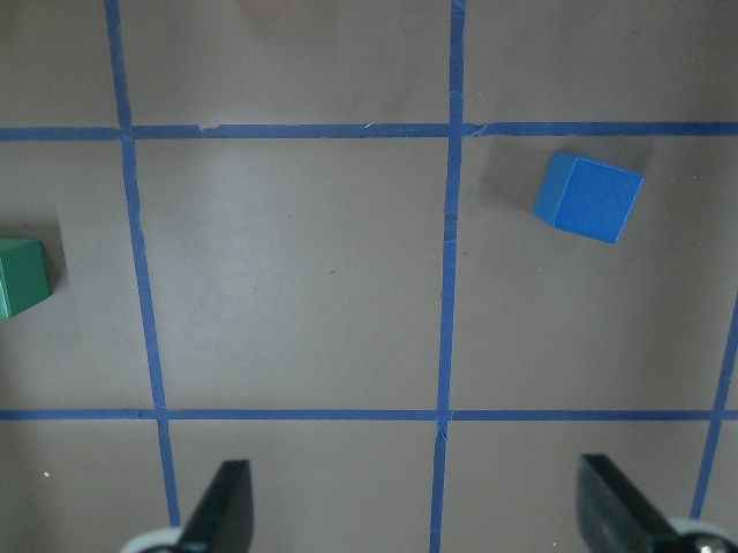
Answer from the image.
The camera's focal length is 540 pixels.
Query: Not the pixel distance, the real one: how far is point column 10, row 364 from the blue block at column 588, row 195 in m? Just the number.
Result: 0.481
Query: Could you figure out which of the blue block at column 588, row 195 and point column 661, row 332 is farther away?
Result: point column 661, row 332
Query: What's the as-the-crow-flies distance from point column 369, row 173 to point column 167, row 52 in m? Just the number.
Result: 0.168
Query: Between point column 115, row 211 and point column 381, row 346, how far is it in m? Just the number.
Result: 0.235
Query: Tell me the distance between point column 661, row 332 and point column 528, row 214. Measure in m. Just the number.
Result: 0.152
